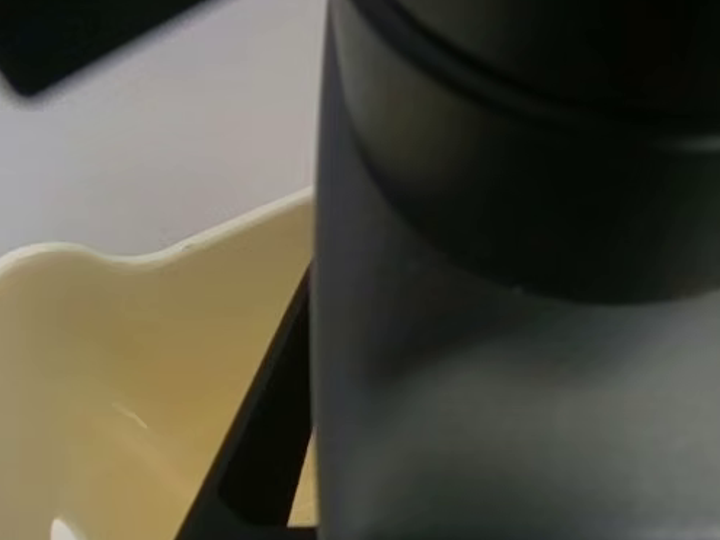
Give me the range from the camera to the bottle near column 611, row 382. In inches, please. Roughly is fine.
3 inches
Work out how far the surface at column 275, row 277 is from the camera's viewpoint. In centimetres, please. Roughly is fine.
18 centimetres
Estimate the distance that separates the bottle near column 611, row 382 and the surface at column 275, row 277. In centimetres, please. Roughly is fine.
12 centimetres
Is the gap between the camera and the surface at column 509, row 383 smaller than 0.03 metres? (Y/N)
N
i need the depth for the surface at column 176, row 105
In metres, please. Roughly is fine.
0.19 metres
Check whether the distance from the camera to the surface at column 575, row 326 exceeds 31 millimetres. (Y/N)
Y
